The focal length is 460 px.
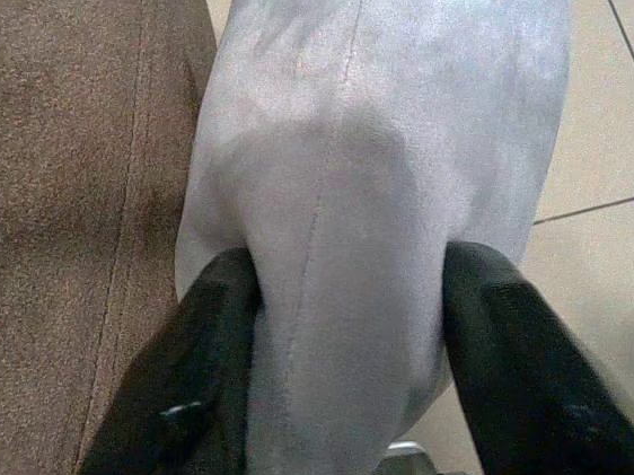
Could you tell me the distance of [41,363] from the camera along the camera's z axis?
111 mm

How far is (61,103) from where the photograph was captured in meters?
0.12

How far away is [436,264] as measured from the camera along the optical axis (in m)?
0.08

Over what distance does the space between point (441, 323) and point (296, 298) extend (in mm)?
27

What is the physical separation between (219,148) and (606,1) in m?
0.57

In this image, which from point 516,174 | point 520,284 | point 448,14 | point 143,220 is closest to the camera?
point 520,284

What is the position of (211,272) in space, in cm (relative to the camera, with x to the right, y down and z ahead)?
(-1.8, 0.6, 8.1)

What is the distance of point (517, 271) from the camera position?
0.08 metres

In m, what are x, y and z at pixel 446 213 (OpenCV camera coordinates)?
(0.025, -0.004, 0.088)

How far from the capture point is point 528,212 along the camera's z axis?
12.9 cm

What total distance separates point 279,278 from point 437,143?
4.0 cm

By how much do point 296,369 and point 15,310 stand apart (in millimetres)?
73

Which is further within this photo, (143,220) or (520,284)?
(143,220)

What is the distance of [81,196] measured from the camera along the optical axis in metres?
0.12

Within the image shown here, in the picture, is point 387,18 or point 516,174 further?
point 516,174

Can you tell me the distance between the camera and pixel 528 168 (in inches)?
4.90

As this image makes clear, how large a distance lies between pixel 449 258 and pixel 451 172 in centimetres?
1.8

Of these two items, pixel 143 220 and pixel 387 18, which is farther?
pixel 143 220

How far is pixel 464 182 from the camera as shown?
9.6 centimetres

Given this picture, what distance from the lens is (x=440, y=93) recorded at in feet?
0.31

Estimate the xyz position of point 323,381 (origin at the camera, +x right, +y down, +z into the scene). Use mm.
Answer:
(1, 24, 78)

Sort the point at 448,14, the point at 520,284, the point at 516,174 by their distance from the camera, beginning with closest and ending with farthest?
the point at 520,284, the point at 448,14, the point at 516,174

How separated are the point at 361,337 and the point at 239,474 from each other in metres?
0.03
